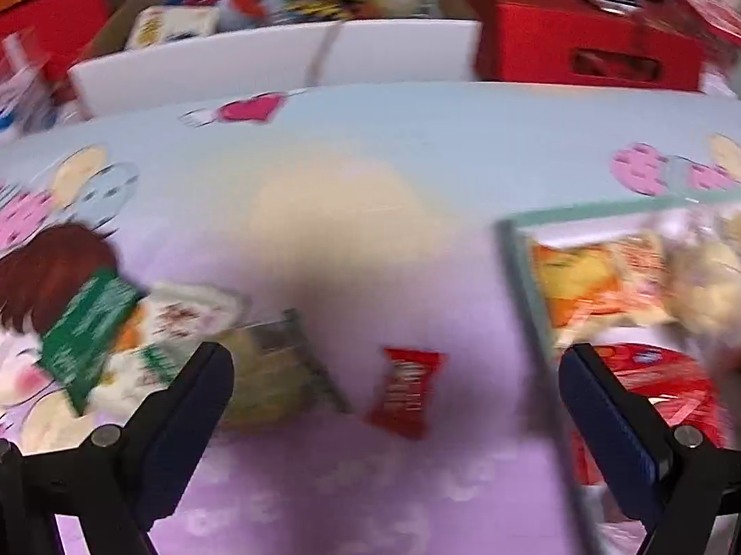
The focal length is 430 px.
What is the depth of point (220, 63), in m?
0.345
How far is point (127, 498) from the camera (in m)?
0.053
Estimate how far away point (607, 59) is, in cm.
43.0
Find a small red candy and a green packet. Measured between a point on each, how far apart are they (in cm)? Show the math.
Small red candy: pixel (406, 392), depth ≈ 18.5 cm
Green packet: pixel (91, 330), depth ≈ 17.8 cm
Offset across the image ≈ 16.6 cm
Depth offset = 18.5 - 17.8 = 0.7 cm
Distance = √(offset across the image² + depth offset²) = √(16.6² + 0.7²) = 16.6 cm
